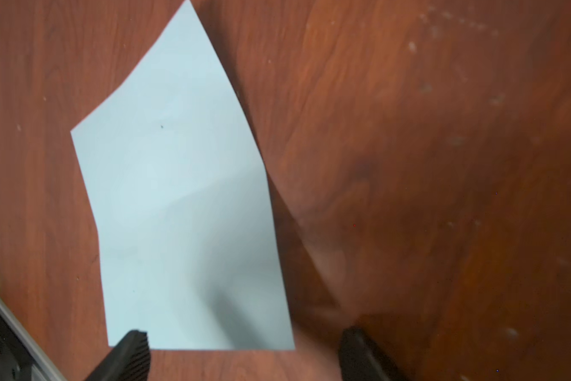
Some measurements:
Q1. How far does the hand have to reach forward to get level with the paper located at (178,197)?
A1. That'd be 4.9 centimeters.

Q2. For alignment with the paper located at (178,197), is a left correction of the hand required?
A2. Yes

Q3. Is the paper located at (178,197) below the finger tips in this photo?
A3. No.

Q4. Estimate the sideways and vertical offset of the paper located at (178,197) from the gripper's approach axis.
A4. Move the gripper 3.2 centimeters left and 2.6 centimeters up.

